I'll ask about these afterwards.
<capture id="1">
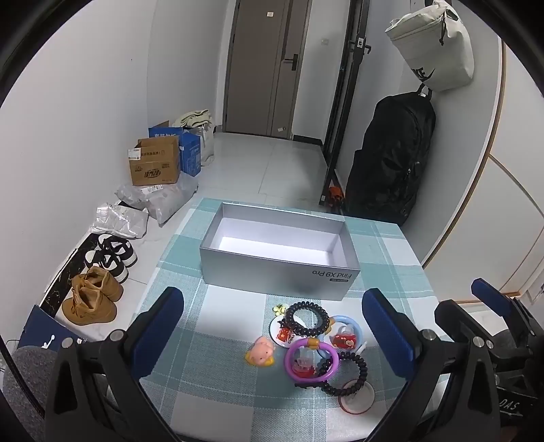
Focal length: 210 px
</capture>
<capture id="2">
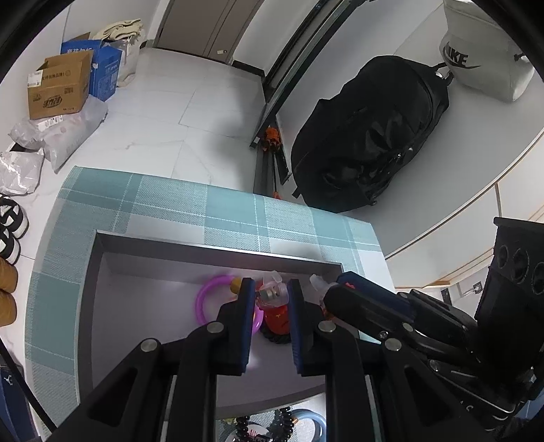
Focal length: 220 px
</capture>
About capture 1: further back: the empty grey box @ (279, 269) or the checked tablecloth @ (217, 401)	the empty grey box
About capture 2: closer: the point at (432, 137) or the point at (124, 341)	the point at (124, 341)
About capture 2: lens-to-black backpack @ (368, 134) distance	37.2cm
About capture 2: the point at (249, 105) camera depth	136.6cm
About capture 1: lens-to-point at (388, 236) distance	38.4cm
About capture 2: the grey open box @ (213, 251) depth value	12.8cm
